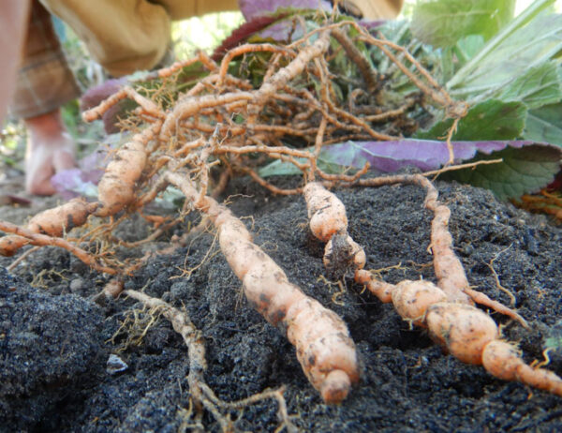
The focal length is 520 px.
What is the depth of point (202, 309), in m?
0.290
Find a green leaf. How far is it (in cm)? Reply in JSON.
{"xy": [483, 123], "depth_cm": 35.7}
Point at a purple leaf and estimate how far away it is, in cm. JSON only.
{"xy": [409, 154], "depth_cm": 36.6}
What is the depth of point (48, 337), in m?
0.253
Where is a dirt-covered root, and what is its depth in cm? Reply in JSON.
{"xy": [284, 303], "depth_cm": 24.9}
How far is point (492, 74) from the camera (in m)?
0.428
